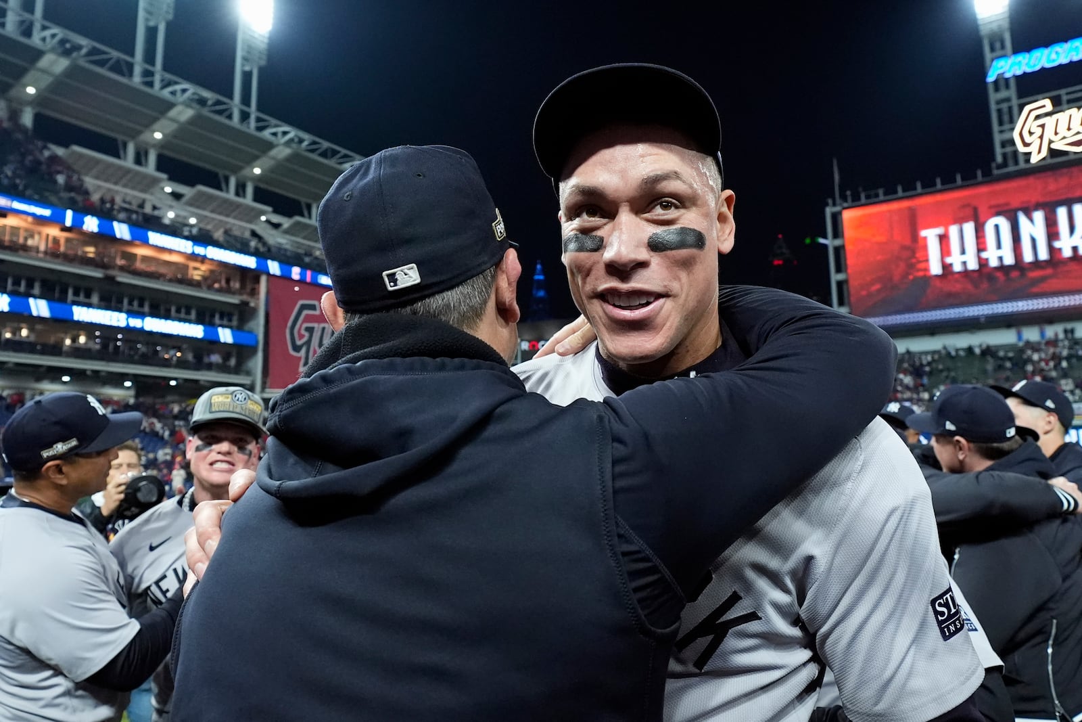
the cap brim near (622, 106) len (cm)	20.6
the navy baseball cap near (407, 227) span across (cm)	17.4
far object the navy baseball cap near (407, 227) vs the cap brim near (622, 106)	cap brim
